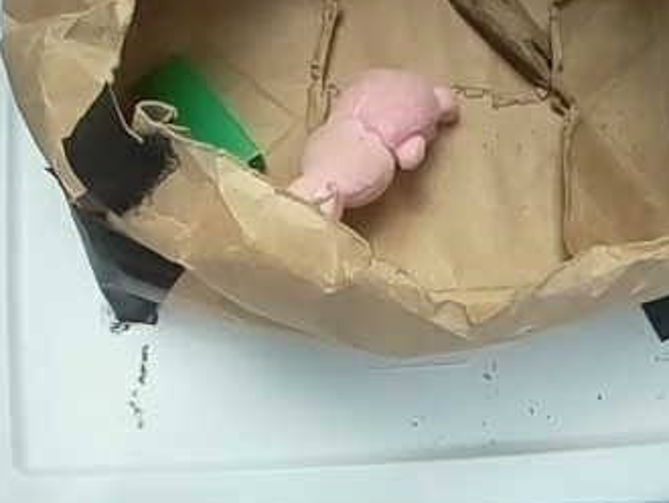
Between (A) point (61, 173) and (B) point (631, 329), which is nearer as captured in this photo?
(A) point (61, 173)

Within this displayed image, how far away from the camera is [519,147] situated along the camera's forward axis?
30.0 centimetres

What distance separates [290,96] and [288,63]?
1.6cm

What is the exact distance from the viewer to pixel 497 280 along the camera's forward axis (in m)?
0.287

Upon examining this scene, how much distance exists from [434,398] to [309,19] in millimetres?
180

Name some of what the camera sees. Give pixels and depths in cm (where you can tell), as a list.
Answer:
- white table (406, 437): 27.7 cm
- paper bag (406, 284)

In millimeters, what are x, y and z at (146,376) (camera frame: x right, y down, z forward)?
(-82, 54, 289)

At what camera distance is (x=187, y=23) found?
0.320 metres

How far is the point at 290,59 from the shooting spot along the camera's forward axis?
31.4 centimetres

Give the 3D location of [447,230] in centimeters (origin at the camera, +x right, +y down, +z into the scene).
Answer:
(4.9, -1.0, 29.4)

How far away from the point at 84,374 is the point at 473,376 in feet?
0.559

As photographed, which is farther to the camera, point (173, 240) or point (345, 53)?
point (345, 53)

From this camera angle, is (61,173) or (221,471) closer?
(61,173)

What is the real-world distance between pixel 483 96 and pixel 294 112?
84mm

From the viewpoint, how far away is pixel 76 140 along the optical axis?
0.188 meters

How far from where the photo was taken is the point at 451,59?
12.26 inches

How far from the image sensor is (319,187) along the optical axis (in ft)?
0.845

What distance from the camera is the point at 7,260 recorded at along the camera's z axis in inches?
12.02
